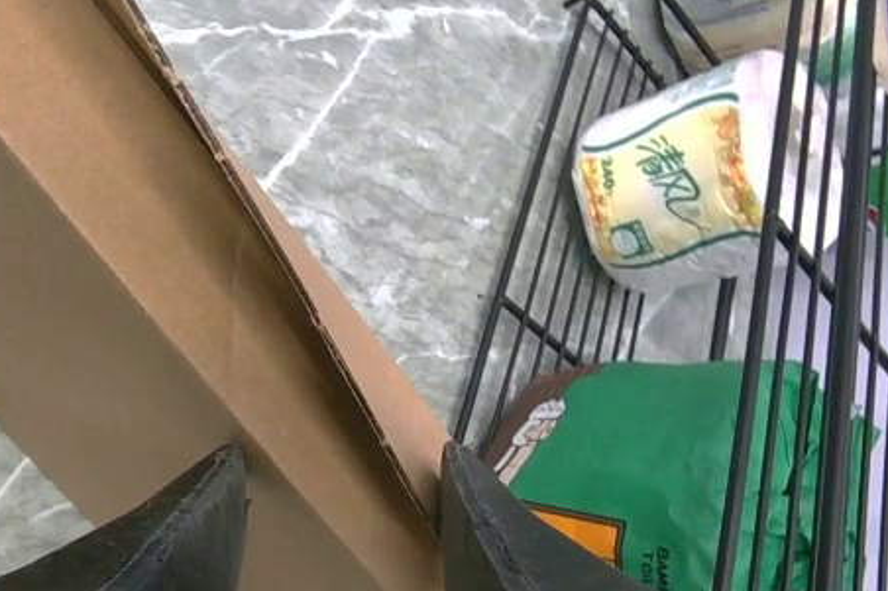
1. To blur out the green packet at pixel x=615, y=450 for privacy, which half of the image should I blur, right or left?
Right
2. Which way should the gripper drift, right or left, to steer clear of the green packet at pixel x=615, y=450?
Left
3. If you were aiming the camera, would you swing it left or right to put the box at pixel x=8, y=161 dead centre?
Left
